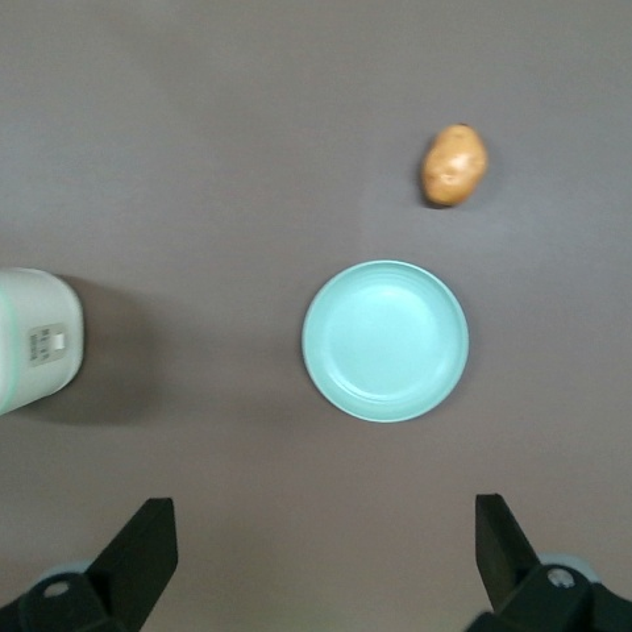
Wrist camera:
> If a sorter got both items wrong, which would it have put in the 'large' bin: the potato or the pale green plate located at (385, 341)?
the potato
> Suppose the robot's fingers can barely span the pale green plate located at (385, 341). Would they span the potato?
yes
